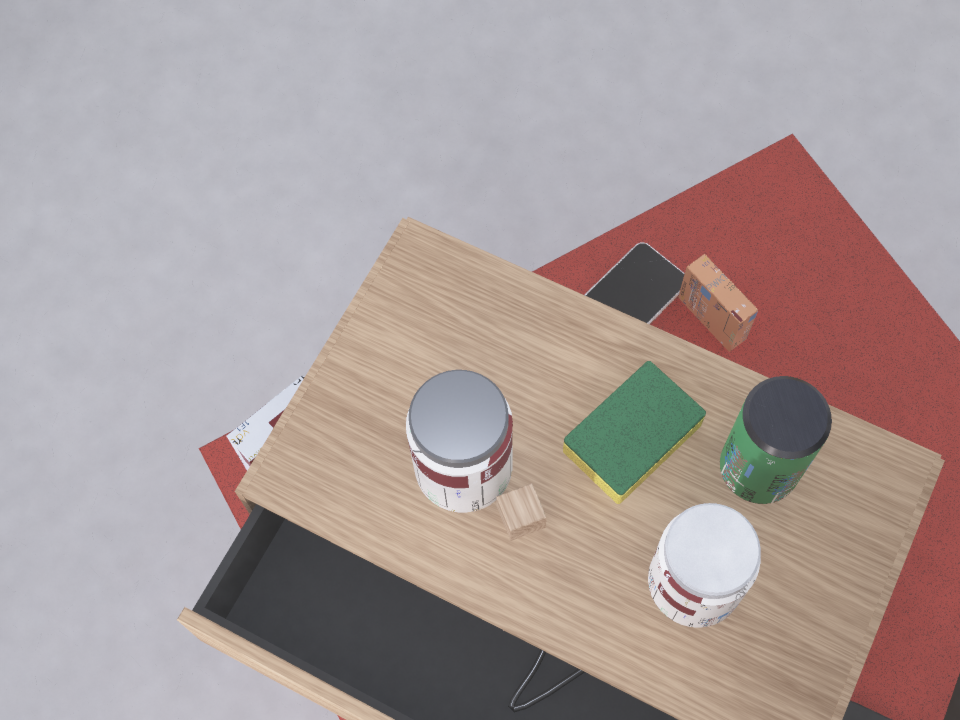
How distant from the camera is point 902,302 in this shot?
4.781 ft

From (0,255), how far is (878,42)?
1.607 m

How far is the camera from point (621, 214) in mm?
2208

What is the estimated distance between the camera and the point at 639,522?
41.26 inches

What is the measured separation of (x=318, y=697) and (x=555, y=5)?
1.675 meters

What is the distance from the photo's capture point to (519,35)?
236.1 centimetres

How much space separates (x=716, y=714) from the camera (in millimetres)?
987

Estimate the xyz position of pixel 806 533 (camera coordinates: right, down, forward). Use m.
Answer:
(0.265, 0.141, 1.041)

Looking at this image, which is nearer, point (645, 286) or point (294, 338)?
point (645, 286)

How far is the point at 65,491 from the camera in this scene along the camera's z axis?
203.1cm

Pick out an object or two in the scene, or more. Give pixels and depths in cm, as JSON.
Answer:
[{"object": "block", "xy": [521, 512], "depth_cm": 102.2}]

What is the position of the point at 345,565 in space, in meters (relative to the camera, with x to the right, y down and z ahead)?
(-0.119, 0.182, 1.137)

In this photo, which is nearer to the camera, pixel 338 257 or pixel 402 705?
pixel 402 705

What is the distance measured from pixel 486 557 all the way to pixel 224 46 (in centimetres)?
159.1

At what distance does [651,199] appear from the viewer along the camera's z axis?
221.9 centimetres

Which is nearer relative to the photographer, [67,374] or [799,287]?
[799,287]

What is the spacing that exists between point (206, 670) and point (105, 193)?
2.825 ft

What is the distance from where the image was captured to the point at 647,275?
4.817ft
